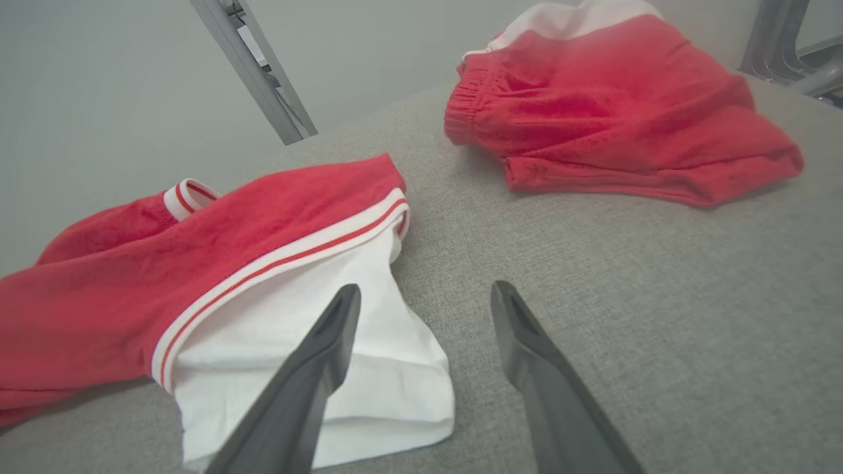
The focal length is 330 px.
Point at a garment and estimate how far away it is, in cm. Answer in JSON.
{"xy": [607, 110], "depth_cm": 16.8}
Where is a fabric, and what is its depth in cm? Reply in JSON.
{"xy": [683, 295], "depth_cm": 12.1}
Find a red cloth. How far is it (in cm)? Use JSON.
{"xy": [92, 305], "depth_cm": 15.1}
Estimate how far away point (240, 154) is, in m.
0.636
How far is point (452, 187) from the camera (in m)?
0.199
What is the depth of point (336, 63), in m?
0.565
